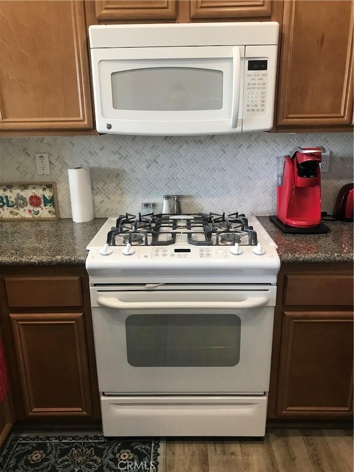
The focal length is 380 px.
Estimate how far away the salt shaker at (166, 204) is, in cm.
196.6
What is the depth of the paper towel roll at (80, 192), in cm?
192.4
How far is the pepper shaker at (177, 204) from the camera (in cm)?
197.2
